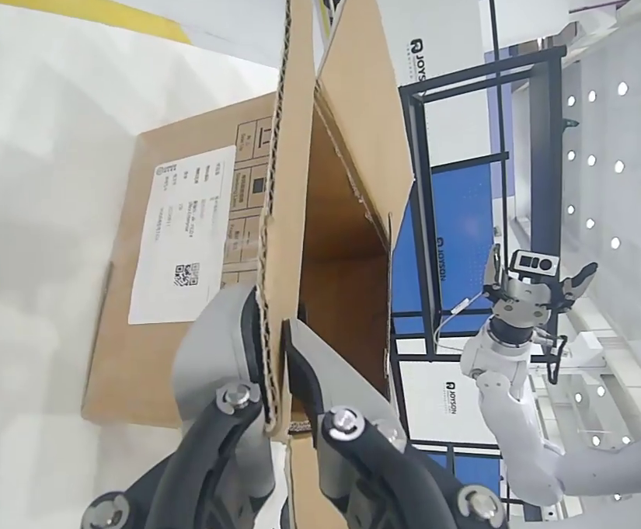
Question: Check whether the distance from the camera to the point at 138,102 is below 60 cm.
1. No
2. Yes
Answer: 2

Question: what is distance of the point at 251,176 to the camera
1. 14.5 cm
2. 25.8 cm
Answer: 2

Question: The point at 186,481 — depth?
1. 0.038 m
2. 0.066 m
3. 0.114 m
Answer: 2

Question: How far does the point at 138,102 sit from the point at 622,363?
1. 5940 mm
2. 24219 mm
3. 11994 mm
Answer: 1

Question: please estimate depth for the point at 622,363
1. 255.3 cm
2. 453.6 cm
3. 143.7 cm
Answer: 2

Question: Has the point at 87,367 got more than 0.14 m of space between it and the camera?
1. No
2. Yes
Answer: 2

